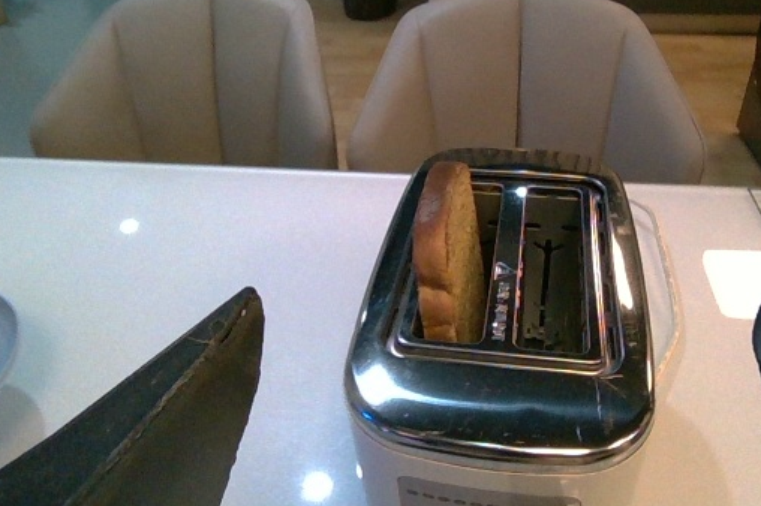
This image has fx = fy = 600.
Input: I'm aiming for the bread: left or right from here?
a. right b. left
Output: b
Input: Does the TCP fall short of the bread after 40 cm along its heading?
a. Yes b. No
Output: b
